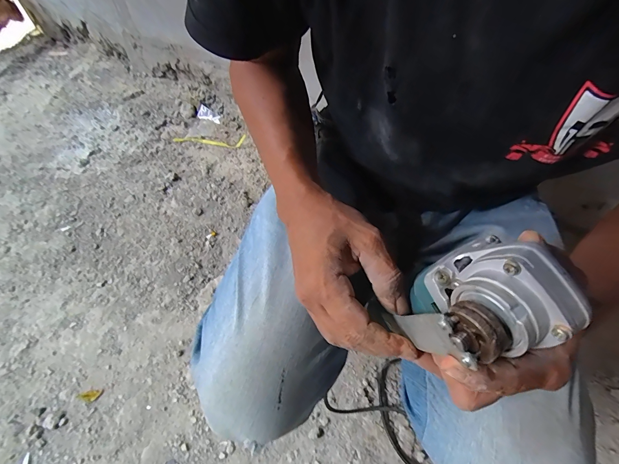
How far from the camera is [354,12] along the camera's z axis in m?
0.222

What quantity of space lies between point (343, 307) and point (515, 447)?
157 millimetres

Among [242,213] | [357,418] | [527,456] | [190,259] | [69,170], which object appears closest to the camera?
[527,456]

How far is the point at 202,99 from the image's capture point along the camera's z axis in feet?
3.586

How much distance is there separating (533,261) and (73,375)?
0.798 m

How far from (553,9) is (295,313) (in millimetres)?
277

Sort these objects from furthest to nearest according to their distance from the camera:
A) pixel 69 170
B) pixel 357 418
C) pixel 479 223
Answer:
pixel 69 170 → pixel 357 418 → pixel 479 223

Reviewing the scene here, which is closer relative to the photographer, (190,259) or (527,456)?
(527,456)

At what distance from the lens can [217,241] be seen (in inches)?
31.06

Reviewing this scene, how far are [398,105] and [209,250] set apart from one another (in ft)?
2.067

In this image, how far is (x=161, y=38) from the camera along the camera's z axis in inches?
39.73

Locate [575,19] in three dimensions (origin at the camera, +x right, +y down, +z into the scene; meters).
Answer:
(0.143, -0.114, 0.170)

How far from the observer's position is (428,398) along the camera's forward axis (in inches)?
11.04

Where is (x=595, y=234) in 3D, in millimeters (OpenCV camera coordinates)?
(277, 3, 308)

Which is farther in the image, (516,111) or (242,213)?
(242,213)

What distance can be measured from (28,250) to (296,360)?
2.798 feet

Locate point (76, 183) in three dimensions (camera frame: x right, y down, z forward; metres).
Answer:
(-0.664, -0.139, 0.904)

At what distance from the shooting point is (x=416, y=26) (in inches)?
7.90

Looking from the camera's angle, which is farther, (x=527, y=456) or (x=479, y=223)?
(x=479, y=223)

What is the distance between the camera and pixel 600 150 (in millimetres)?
255

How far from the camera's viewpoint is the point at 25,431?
1.902ft

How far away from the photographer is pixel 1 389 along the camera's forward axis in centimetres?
62.4

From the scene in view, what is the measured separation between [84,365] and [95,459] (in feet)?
0.581
